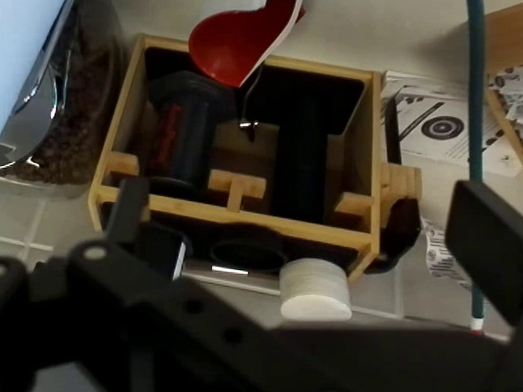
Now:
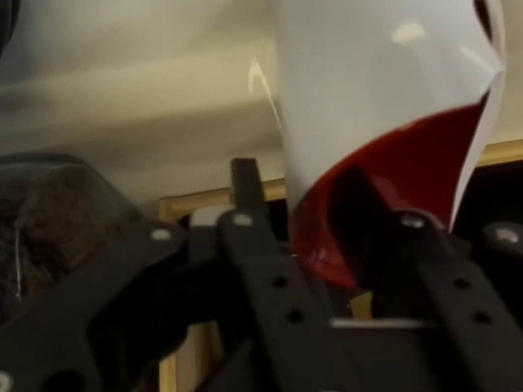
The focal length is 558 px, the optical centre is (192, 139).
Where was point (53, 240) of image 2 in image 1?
[89, 28]
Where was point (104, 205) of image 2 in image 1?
[112, 25]
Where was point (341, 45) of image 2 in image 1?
out of view
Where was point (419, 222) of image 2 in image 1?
on the gripper
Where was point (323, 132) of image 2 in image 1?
[213, 10]
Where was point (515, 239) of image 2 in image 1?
on the gripper
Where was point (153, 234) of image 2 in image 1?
on the gripper
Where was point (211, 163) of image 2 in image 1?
[172, 23]
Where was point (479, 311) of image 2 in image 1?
on the gripper
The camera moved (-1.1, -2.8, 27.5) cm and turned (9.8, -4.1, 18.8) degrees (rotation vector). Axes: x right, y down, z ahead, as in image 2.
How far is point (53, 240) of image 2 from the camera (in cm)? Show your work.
Same point in image 1: (89, 28)
Lens distortion: small
Without the rotation = (89, 28) rotated by (-9.8, 4.1, -18.8) degrees = (116, 155)
Shift in y = 155 − 240 = -85 px
Pixels from centre = 155 − 139 = 16 px
Depth = (focal length × move down − pixels from centre × move ahead) / shift = (558 × (-2.8) − 16 × 27.5) / (-85) = (-1562.4 − 440) / (-85) = -2002.4 / (-85) = 23.6 cm
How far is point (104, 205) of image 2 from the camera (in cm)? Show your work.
Same point in image 1: (112, 25)
Lens distortion: small
Without the rotation = (112, 25) rotated by (-9.8, 4.1, -18.8) degrees = (137, 145)
Shift in y = 145 − 205 = -60 px
Pixels from centre = 145 − 139 = 6 px
Depth = (focal length × move down − pixels from centre × move ahead) / shift = (558 × (-2.8) − 6 × 27.5) / (-60) = (-1562.4 − 165) / (-60) = -1727.4 / (-60) = 28.8 cm
